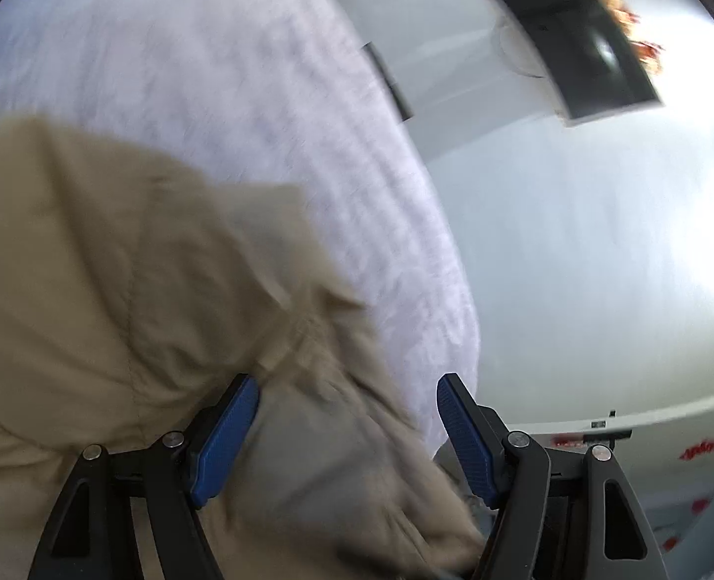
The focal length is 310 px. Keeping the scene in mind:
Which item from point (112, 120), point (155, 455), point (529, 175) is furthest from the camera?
point (529, 175)

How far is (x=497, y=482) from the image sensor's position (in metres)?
0.061

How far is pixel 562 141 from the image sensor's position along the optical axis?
2.775ft

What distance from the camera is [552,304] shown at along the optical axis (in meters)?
1.165

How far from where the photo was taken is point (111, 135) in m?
0.119

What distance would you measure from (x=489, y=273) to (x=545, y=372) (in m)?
0.646

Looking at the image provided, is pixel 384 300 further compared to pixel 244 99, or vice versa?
pixel 384 300

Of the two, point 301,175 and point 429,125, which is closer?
point 301,175

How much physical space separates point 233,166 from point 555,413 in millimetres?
1919

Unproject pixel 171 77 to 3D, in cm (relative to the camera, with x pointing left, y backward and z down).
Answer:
(13.2, -15.2, -15.6)

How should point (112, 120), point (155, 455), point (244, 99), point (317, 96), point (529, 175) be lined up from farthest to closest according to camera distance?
point (529, 175) → point (317, 96) → point (244, 99) → point (112, 120) → point (155, 455)

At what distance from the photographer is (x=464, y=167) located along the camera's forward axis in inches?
42.65

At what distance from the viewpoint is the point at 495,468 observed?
6.4 cm

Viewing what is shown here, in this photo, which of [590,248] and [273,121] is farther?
[590,248]

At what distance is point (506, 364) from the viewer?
1.414 meters

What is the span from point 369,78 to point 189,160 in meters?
0.340

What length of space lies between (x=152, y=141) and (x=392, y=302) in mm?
266

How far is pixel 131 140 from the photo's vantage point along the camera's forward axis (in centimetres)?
13.2

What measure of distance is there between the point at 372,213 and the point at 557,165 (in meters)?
1.007

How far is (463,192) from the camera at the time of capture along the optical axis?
1.135 m

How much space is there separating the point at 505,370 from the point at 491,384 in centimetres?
12.7

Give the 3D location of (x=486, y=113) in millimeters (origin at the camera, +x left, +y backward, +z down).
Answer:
(-489, -939, -662)

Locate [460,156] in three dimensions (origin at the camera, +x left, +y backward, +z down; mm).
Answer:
(-405, -1071, -521)
